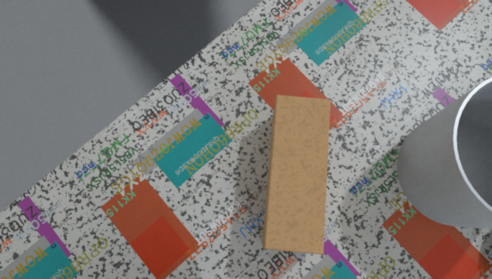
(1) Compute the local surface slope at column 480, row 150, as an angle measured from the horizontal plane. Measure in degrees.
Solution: 0°.
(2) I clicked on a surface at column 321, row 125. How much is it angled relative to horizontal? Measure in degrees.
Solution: 0°.
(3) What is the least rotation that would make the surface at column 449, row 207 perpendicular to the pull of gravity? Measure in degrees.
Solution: 88°.
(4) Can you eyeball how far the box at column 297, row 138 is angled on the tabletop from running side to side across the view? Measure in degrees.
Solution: 85°.
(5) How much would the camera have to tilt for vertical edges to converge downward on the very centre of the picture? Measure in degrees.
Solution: 13°.
